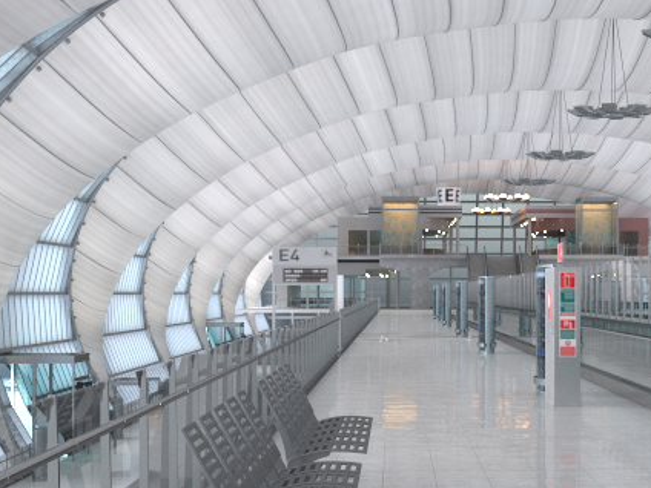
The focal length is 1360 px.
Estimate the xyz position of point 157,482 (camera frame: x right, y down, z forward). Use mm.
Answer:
(-963, 1383, 7996)

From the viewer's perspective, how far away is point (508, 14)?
49.5 m

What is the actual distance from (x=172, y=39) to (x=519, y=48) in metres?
22.7

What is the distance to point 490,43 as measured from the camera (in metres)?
62.7

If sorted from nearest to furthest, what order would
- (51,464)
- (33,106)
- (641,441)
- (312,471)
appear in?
(51,464) → (312,471) → (641,441) → (33,106)

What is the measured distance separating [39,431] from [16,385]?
162 ft

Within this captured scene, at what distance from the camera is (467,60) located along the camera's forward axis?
63887 mm

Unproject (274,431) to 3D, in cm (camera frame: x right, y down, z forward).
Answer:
(-53, 198, 1439)

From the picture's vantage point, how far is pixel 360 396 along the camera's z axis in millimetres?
19372

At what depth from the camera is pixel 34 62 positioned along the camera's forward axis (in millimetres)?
44105

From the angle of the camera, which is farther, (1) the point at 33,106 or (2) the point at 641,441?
(1) the point at 33,106

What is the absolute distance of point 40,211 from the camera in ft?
162

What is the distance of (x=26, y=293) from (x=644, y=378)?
1750 inches

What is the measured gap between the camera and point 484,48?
6298cm

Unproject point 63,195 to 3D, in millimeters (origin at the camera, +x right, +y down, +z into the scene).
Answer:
(-9216, -1697, 49814)

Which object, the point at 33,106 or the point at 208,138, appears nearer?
the point at 33,106

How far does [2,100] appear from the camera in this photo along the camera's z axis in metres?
44.6

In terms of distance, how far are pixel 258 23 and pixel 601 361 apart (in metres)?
26.9

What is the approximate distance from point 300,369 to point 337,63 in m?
44.0

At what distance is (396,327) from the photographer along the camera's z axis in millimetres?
57717

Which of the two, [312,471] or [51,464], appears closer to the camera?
[51,464]

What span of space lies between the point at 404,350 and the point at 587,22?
31.1m

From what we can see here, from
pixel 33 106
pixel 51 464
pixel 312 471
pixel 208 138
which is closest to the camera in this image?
pixel 51 464
